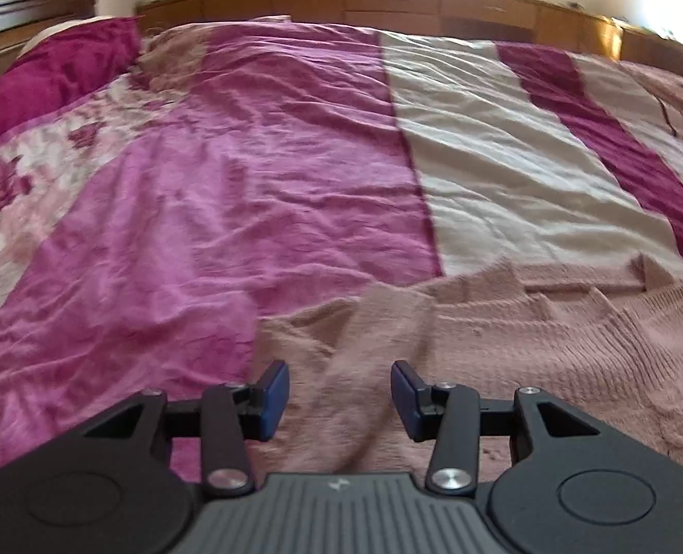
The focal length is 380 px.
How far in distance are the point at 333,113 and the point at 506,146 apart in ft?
0.789

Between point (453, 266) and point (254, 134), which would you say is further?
point (254, 134)

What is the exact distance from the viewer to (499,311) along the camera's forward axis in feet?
0.782

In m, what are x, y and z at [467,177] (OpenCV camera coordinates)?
(0.136, -0.107, 0.387)

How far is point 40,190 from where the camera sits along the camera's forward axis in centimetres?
41.1

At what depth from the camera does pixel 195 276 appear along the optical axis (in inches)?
10.92

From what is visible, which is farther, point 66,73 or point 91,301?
point 66,73

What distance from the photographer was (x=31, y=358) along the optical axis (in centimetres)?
21.4

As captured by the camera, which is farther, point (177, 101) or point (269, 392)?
point (177, 101)

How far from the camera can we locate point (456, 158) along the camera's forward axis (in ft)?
1.321

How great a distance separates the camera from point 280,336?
0.209 m

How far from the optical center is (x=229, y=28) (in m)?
0.782

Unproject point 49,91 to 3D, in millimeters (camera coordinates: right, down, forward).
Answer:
(-592, -377, 535)

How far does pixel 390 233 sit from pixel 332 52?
56.4cm

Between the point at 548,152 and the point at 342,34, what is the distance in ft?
1.970

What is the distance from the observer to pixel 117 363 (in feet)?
0.696

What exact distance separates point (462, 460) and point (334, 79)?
2.106 ft
